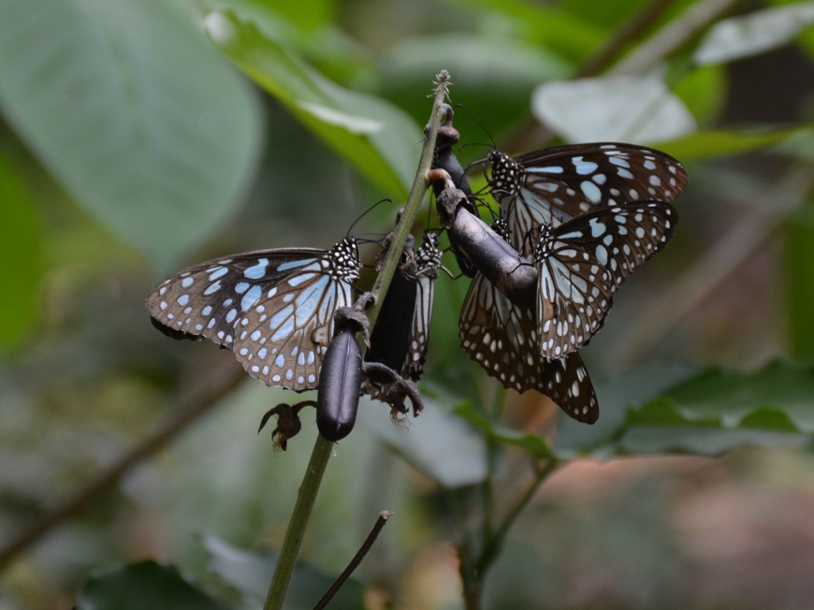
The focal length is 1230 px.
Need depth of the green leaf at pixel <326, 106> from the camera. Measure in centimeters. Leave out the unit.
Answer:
34.2
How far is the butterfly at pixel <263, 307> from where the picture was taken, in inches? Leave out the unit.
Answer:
9.8
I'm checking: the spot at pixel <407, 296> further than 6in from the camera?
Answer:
Yes.
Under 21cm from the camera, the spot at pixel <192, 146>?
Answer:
No.
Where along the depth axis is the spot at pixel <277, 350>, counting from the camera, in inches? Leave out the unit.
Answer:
9.6
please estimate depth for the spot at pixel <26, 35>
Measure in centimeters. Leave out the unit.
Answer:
36.4
